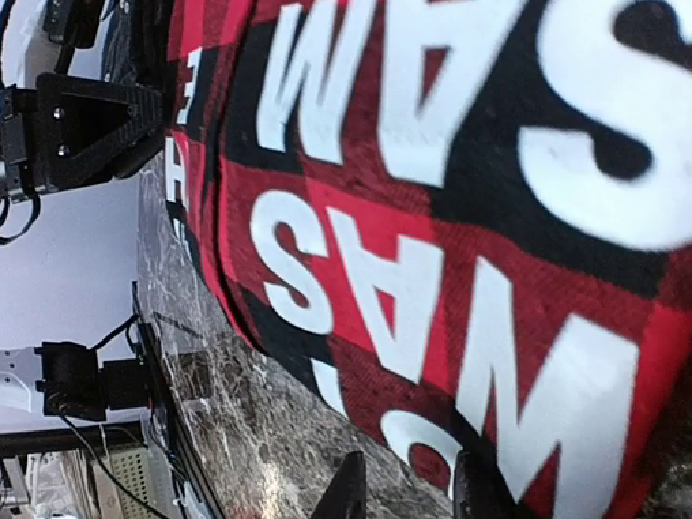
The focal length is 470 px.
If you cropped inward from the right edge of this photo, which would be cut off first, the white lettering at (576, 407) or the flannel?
the white lettering
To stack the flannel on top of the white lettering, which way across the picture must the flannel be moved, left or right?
right
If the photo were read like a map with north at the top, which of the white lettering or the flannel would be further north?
the flannel
